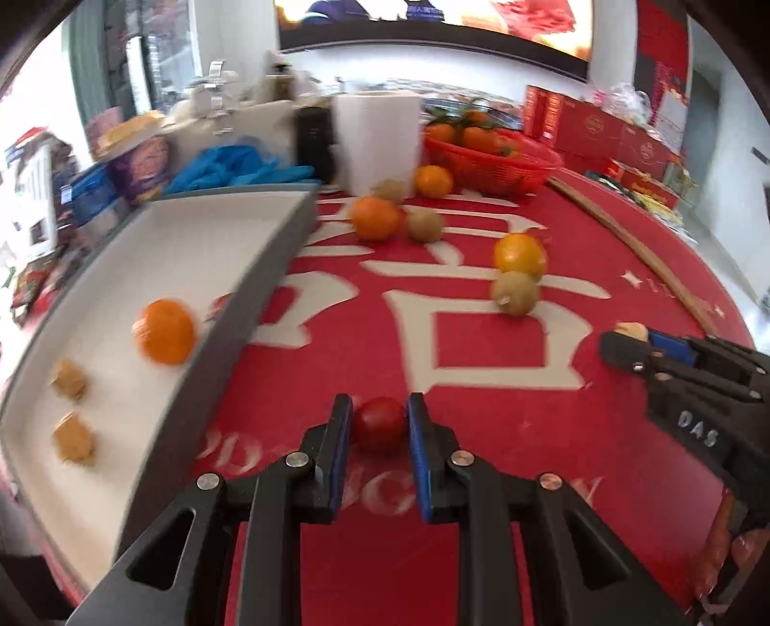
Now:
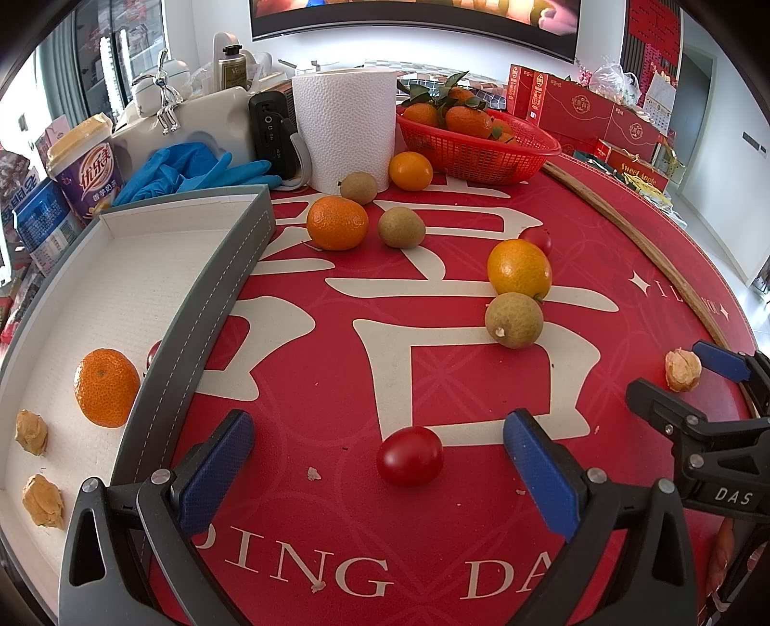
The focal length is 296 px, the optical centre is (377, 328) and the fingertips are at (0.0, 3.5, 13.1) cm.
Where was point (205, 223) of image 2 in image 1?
[255, 213]
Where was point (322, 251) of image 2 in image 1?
[359, 241]
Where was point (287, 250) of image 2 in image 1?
[329, 239]
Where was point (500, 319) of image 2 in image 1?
[502, 290]
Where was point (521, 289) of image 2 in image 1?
[521, 270]
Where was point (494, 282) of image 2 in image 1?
[501, 268]
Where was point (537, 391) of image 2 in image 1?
[535, 350]
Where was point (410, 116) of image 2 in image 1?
[432, 134]
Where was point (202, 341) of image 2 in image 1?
[258, 304]
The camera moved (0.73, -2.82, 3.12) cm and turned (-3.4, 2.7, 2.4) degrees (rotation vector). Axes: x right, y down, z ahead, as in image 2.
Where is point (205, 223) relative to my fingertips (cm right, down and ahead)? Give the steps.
In image 1: (255, 213)
Lens distortion: too large to triangulate
Depth ≈ 18.0 cm
Right of the camera ≈ -12.6 cm
Down from the camera ≈ -7.7 cm
Offset = (right, down, depth) − fingertips = (-12.6, -7.7, 18.0) − (0.0, 3.5, 13.1) = (-12.6, -11.2, 4.9) cm
Would the fingertips close on that exact spot? no
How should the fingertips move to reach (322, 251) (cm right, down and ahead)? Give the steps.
In image 1: (359, 241)
Lens distortion: small
Without the rotation = (359, 241) rotated by (3.4, -2.7, -2.4) degrees = (340, 222)
Disparity in y = 222 − 251 = -29 px
Pixels from centre = 222 − 328 = -106 px
Depth = (focal length × move down − pixels from centre × move ahead) ÷ disparity = (296 × (-2.82) − (-106) × 3.12) ÷ (-29) = (-834.72 − (-330.72)) ÷ (-29) = -504 ÷ (-29) = 17.4 cm
Right of the camera ≈ -3.4 cm
Down from the camera ≈ -4.7 cm
Offset = (right, down, depth) − fingertips = (-3.4, -4.7, 17.4) − (0.0, 3.5, 13.1) = (-3.4, -8.2, 4.3) cm
Would the fingertips close on that exact spot? no
